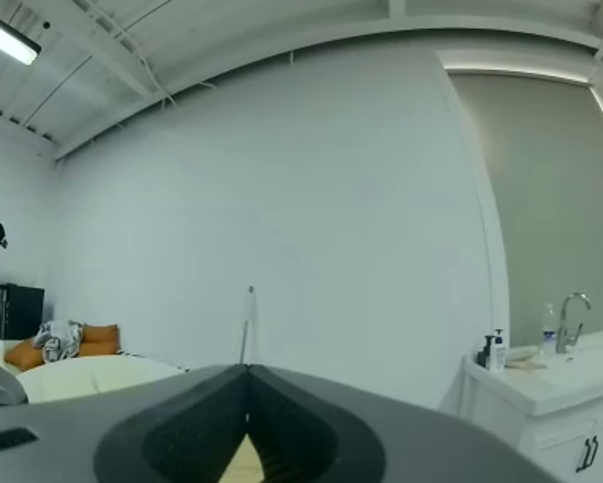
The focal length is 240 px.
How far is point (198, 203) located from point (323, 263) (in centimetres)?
82.6

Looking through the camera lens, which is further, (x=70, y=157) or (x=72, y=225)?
(x=70, y=157)

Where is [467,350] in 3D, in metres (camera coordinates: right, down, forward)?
(0.728, 0.451, 0.901)

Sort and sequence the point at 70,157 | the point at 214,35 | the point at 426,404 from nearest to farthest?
the point at 426,404 → the point at 214,35 → the point at 70,157

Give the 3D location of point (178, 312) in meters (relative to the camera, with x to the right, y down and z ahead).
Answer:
(-0.702, 0.413, 1.223)

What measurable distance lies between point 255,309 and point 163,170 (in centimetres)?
118.0

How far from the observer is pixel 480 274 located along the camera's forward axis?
3.148ft

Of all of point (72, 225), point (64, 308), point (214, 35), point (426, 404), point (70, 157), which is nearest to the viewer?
point (426, 404)

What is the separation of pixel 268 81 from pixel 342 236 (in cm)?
116.2

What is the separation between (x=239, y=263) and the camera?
1206 millimetres

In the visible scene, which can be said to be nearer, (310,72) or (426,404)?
(426,404)

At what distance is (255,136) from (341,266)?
0.902 meters

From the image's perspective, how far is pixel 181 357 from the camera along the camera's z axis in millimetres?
1159

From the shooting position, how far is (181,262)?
128.8cm

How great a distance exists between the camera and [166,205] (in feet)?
4.613

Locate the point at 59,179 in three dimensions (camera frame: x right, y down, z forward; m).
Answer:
(-2.838, -0.798, 1.950)

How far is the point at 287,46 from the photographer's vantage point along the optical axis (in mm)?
1327

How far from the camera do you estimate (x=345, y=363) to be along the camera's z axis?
0.998 metres

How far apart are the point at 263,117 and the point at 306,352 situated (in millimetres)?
1334

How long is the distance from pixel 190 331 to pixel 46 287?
2.071m

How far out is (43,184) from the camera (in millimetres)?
1797

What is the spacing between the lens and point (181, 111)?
158.4 cm
